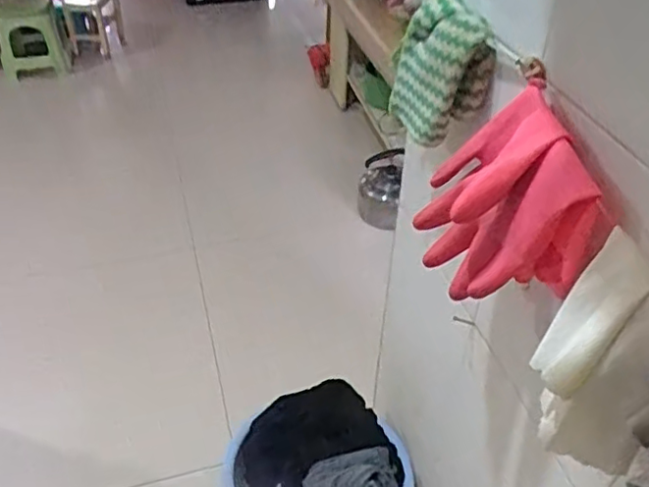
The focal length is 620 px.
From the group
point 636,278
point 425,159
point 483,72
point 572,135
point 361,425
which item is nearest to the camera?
point 636,278

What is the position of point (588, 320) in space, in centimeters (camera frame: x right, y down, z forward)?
(18.1, 5.3, 42.5)

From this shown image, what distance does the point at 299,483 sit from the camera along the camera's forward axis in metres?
1.032

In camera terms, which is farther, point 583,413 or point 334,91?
point 334,91

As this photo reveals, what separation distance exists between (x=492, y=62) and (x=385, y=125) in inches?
56.73

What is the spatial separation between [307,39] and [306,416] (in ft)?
5.550

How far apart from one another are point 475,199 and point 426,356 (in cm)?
60.6

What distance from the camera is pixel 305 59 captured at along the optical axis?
8.015ft

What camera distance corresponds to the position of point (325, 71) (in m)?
2.527

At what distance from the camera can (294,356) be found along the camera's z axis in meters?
1.765

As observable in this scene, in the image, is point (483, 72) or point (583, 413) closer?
point (583, 413)

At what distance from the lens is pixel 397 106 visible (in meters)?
0.714

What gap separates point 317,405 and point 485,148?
27.21 inches

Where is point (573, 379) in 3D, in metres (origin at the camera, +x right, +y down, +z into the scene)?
(0.169, 0.092, 0.420)

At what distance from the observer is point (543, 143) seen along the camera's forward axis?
0.490 metres

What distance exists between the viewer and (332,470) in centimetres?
99.9

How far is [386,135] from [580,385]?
5.392ft

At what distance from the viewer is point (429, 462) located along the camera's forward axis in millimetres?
1008

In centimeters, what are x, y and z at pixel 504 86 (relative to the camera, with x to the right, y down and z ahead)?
(17.7, -15.4, 61.1)

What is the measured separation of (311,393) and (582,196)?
0.761 m

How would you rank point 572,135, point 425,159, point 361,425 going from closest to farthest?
point 572,135
point 425,159
point 361,425

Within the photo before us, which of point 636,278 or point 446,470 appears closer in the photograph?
point 636,278

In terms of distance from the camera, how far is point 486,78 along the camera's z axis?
2.024 feet
